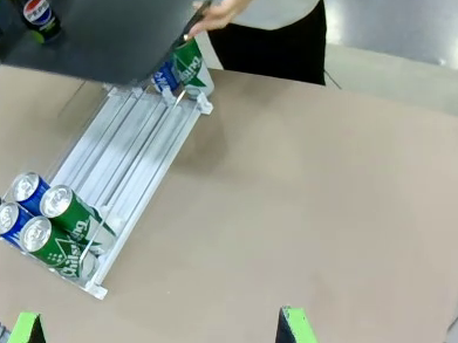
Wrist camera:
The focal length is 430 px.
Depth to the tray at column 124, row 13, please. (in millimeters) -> Somewhere near 615 mm.
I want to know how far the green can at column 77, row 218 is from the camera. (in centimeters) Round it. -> The camera is 57 cm from the green can at column 77, row 218.
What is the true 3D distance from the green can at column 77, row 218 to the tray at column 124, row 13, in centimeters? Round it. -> Close to 32 cm.
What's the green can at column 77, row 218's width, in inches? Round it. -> Best guess: 2 in.
